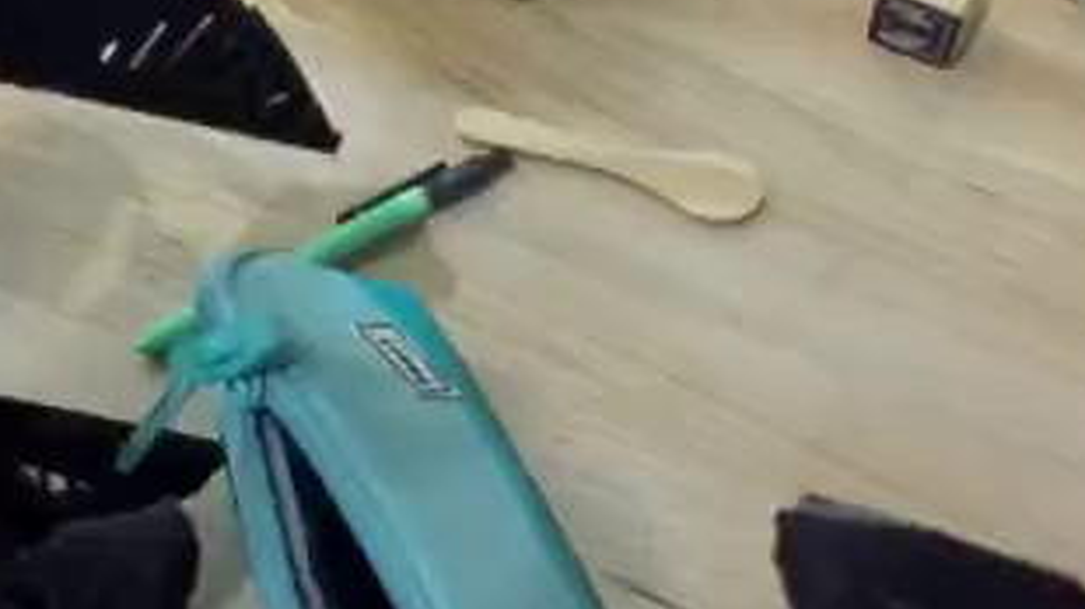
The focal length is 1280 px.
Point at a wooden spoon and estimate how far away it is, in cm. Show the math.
Position in the image: (708, 183)
Edges: (455, 122), (761, 199)
Span in the image = √((761 - 455)² + (199 - 122)²) = 316 px
Actual span ≈ 11.0 cm
Distance from the camera = focal length × actual span / span in the image = 1280 × 11.0 / 316 = 44.6 cm
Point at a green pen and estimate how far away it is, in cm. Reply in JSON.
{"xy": [372, 222], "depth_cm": 44.1}
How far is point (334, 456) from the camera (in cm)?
32.2
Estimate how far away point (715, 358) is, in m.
0.42
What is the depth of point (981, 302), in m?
0.41
